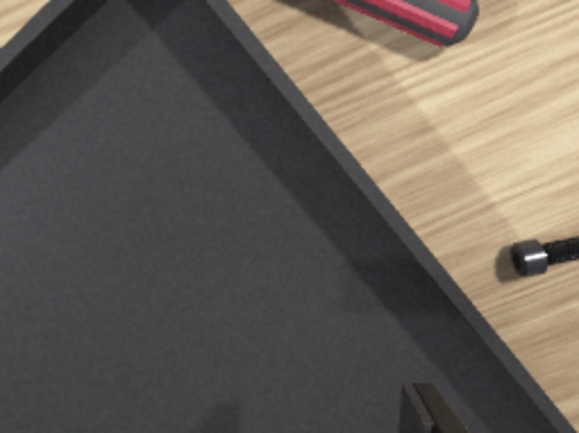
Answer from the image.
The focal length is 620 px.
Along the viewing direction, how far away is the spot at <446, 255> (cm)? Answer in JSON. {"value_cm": 22}
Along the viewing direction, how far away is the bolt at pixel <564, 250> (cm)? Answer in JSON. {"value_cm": 22}
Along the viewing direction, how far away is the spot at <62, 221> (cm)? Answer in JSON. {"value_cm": 21}
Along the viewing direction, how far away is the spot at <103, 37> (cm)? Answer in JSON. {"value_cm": 20}
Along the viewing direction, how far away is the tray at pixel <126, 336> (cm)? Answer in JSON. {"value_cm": 22}
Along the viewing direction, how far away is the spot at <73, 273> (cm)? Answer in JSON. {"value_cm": 21}
